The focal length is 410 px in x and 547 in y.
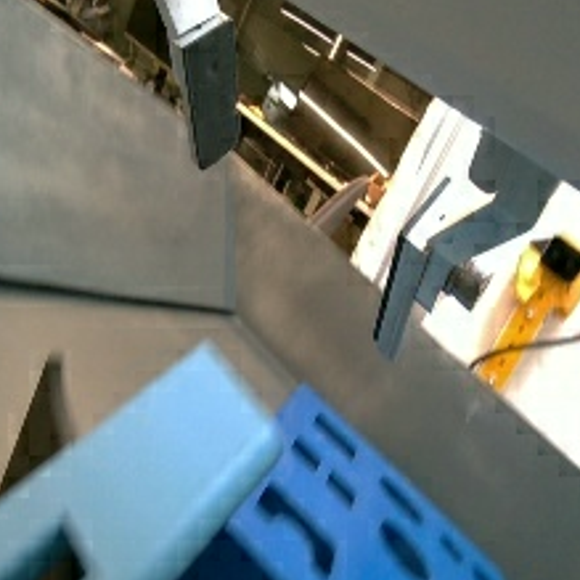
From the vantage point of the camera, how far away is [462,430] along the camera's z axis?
0.50m

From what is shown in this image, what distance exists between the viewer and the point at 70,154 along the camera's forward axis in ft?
1.29

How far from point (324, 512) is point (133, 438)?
16.0cm

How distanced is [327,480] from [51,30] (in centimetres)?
41.0

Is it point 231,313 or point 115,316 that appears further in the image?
point 231,313

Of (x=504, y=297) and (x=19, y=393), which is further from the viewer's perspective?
(x=504, y=297)

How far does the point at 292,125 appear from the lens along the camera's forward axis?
415.4cm

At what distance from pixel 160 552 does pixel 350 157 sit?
3973 millimetres

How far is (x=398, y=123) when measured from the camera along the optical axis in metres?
3.82

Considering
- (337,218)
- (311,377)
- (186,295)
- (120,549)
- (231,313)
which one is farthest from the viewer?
(337,218)

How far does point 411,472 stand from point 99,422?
1.234 ft

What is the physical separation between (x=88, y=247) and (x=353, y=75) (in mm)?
3932

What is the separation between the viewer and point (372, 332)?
1.830ft

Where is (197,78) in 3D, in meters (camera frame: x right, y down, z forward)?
(-0.032, -0.055, 0.143)

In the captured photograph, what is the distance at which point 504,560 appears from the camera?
0.46 m

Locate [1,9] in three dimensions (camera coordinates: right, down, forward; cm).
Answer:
(-25.4, -18.5, 35.7)

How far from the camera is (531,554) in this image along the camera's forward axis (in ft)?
1.50

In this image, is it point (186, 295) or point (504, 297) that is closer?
point (186, 295)

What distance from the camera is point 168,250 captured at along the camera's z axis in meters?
0.50

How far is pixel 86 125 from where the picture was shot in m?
0.42

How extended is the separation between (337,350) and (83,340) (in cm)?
33.1

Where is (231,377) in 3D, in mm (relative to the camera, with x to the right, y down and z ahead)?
(-26, 29, 180)

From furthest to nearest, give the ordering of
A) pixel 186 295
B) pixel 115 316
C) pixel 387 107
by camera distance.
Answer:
pixel 387 107 > pixel 186 295 > pixel 115 316
